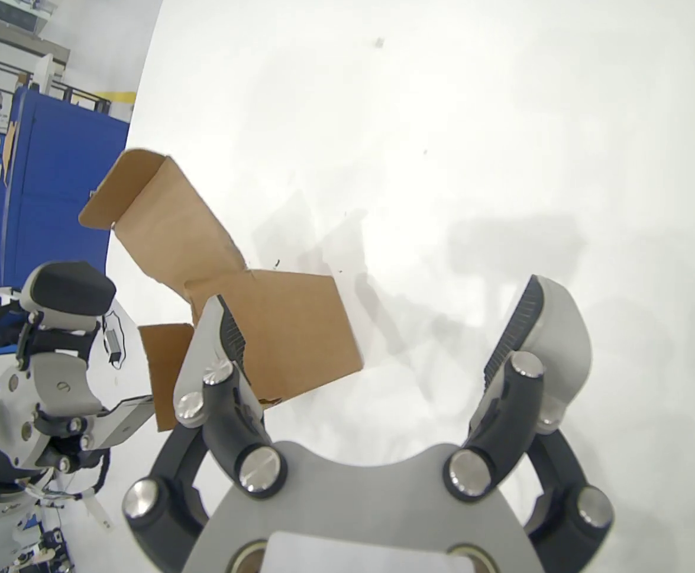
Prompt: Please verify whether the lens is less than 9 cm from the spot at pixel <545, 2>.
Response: no

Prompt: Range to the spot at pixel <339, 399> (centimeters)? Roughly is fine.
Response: about 23 cm

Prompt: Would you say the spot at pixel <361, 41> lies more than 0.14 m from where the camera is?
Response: yes

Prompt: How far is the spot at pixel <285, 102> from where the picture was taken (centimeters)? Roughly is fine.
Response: about 27 cm

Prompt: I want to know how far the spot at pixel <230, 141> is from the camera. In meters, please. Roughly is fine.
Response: about 0.33 m

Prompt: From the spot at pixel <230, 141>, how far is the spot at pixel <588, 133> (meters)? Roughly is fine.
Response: about 0.34 m

